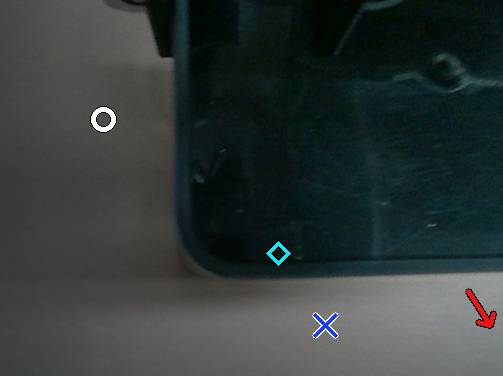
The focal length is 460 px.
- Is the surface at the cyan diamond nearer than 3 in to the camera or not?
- no
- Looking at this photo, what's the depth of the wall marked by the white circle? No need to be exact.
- 8 in
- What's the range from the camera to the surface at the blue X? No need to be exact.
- 8 in
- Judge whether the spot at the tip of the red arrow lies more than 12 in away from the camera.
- no
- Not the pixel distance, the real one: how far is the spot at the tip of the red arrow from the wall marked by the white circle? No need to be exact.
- 9 in
